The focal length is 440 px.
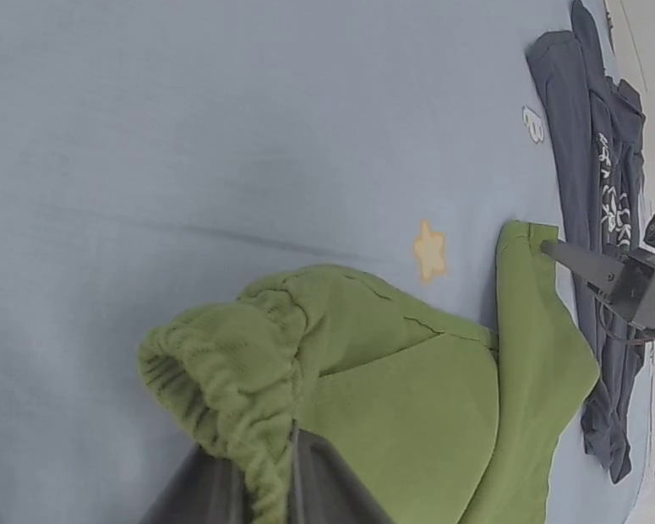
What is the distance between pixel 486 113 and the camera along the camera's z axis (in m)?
0.343

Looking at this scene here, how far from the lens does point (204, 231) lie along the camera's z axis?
0.174 meters

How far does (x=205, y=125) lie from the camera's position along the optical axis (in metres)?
0.176

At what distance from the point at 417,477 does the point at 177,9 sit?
0.809ft

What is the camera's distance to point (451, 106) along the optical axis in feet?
1.008

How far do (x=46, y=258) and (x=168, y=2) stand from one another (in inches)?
4.85

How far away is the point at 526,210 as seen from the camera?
0.378 meters

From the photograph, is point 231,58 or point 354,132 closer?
point 231,58

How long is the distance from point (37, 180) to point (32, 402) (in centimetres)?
7.8

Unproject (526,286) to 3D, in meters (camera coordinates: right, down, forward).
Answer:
(0.145, 0.019, 0.313)

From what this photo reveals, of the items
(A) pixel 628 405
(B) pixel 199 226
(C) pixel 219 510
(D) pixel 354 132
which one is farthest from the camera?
(A) pixel 628 405

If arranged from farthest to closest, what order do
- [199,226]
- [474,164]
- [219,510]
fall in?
[474,164] > [199,226] > [219,510]

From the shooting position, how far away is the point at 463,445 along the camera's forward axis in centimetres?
23.3

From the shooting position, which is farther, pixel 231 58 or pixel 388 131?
pixel 388 131

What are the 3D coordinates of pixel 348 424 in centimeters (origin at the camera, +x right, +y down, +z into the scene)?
(1.0, 6.7, 18.0)

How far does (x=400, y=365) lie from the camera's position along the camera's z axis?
8.10 inches

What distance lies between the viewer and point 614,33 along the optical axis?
81.8 centimetres

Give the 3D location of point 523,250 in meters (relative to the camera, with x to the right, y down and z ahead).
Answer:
(0.151, -0.007, 0.329)

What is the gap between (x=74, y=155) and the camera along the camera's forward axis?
13.9cm

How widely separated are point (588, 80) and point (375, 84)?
1.562 ft

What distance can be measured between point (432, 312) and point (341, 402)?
8.5 centimetres

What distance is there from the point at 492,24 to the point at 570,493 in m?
0.501

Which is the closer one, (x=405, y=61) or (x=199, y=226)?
(x=199, y=226)
